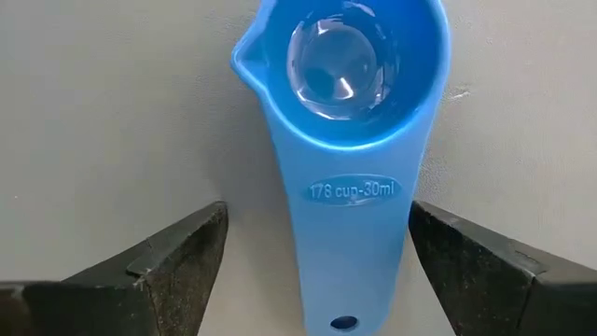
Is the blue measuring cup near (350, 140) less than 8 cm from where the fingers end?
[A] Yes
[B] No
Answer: A
